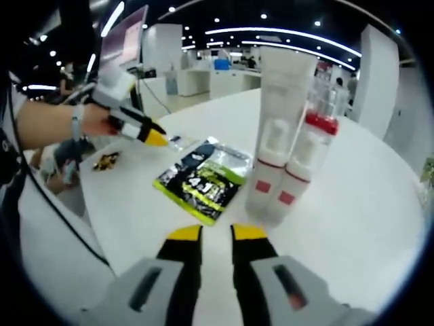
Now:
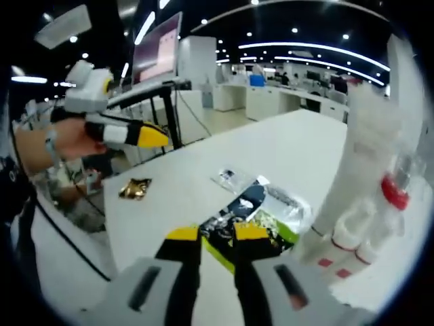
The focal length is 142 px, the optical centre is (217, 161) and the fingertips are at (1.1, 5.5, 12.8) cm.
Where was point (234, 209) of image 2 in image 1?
[187, 162]
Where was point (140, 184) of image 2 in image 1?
[109, 158]
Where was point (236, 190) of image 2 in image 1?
[189, 148]
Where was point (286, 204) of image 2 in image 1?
[233, 155]
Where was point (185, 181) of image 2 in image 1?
[146, 149]
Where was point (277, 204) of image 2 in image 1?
[224, 155]
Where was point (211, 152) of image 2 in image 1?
[169, 124]
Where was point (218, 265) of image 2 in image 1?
[173, 205]
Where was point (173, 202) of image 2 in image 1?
[137, 165]
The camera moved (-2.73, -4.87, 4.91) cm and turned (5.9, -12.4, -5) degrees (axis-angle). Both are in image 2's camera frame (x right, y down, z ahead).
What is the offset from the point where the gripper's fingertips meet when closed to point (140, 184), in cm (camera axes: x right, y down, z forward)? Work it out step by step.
In image 1: (109, 158)
Lens distortion: too large to triangulate
Depth by eye ≈ 26.1 cm
Right of the camera ≈ -15.9 cm
Down from the camera ≈ 4.7 cm
From the fingertips = (right, down, depth) - fingertips = (-15.9, 4.7, 26.1) - (1.1, 5.5, 12.8) = (-17.0, -0.8, 13.3) cm
Between the fingers? no
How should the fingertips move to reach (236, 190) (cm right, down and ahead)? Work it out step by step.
In image 1: (189, 148)
Lens distortion: small
Without the rotation = (189, 148) rotated by (-5.9, 12.4, 5) degrees = (221, 162)
Shift in y = 162 - 190 = -28 px
Pixels from centre = 162 - 161 = 1 px
Depth = (focal length * move down - pixels from centre * move ahead) / shift = (142 * (-4.87) - 1 * 4.91) / (-28) = (-691.54 - 4.91) / (-28) = -696.45 / (-28) = 24.9 cm
Right of the camera = (x - centre x) * depth / focal length = (236 - 217) * 24.9 / 142 = 3.3 cm
Down from the camera = (y - centre y) * depth / focal length = (190 - 161) * 24.9 / 142 = 5.1 cm
From the fingertips = (right, down, depth) - fingertips = (3.3, 5.1, 24.9) - (1.1, 5.5, 12.8) = (2.2, -0.4, 12.1) cm
Between the fingers? no
